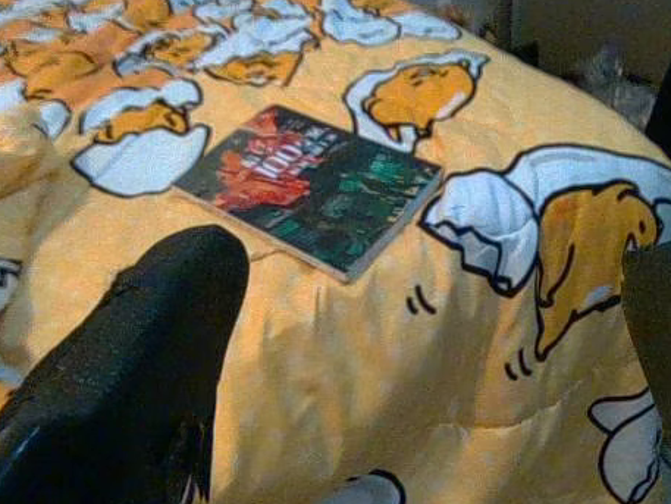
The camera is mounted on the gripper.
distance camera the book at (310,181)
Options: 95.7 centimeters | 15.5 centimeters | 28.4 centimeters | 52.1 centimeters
52.1 centimeters

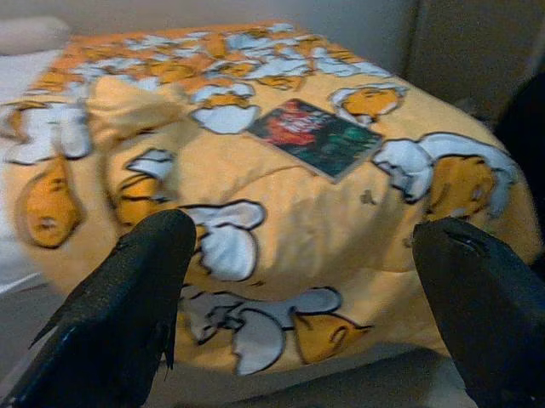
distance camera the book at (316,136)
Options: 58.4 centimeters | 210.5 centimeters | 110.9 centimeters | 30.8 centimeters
58.4 centimeters

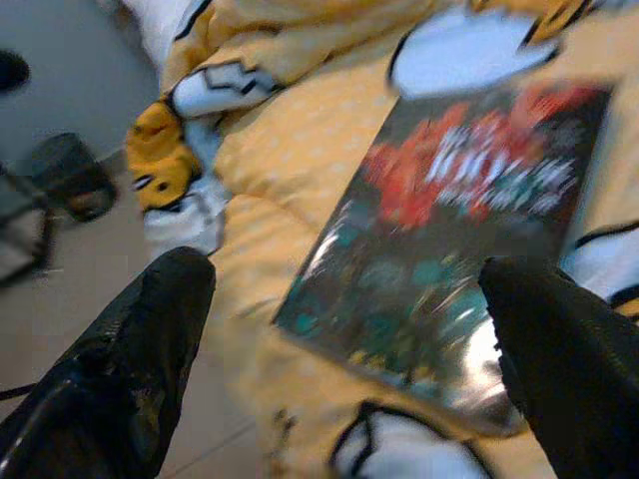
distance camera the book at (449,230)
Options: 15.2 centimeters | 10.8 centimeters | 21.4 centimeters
21.4 centimeters

